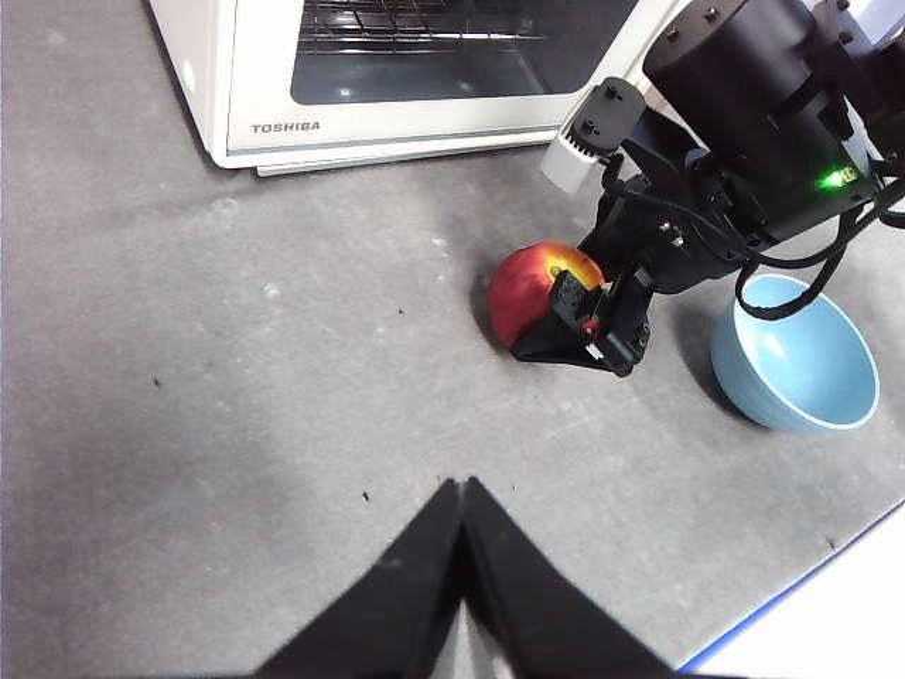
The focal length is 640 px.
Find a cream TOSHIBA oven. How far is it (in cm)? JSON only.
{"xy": [270, 72], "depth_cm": 34.2}
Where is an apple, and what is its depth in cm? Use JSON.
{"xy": [526, 280], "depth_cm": 38.6}
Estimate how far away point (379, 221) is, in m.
0.45
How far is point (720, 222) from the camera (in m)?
0.32
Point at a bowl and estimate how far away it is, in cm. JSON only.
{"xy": [795, 361], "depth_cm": 49.8}
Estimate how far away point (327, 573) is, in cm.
32.1
